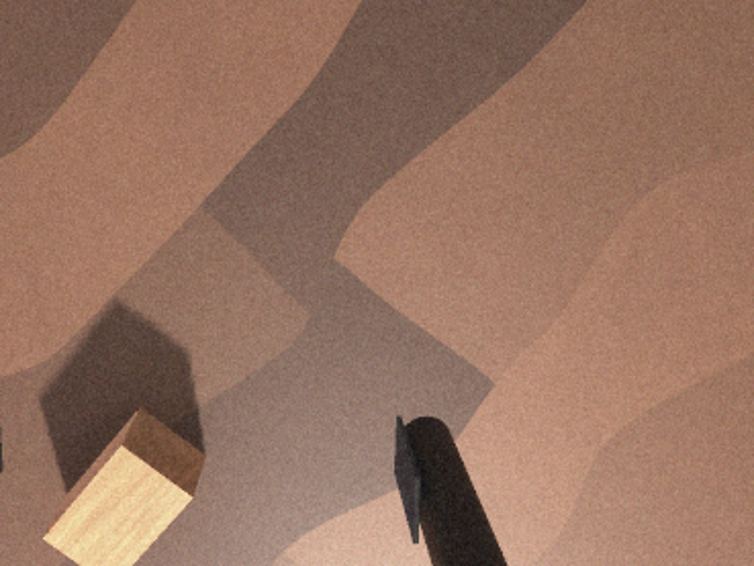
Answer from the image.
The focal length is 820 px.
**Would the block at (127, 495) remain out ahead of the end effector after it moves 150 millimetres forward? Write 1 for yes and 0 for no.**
0

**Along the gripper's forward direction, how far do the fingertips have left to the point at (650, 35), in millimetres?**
76 millimetres

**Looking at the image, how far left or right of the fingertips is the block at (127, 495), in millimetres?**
left by 28 millimetres

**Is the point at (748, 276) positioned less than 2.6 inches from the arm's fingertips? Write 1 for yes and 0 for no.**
0

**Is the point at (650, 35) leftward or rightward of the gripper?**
right

